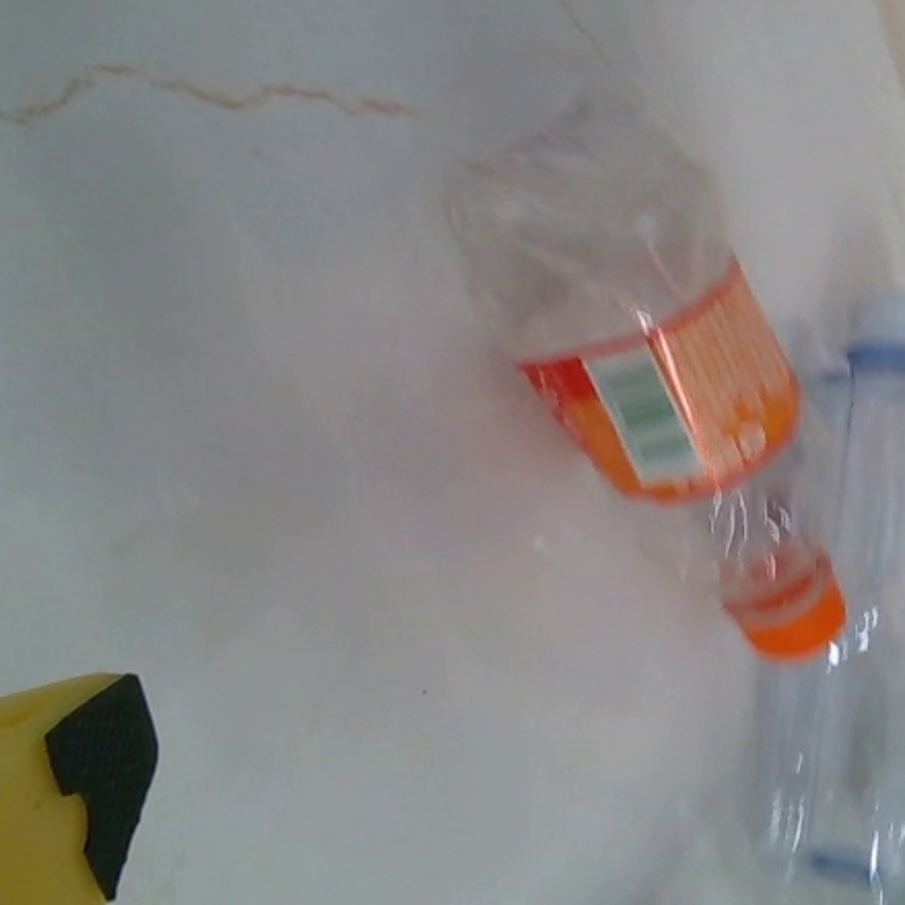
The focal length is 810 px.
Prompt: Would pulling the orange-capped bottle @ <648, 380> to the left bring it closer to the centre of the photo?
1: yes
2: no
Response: 1

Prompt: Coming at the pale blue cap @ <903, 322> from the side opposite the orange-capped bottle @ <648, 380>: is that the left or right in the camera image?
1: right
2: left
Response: 1

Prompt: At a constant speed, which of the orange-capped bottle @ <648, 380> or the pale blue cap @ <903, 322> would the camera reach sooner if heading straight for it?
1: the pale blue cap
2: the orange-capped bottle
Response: 2

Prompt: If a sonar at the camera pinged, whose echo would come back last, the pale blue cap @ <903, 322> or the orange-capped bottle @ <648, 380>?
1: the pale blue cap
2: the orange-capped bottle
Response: 1

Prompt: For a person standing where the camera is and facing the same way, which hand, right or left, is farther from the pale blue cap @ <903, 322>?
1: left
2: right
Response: 1

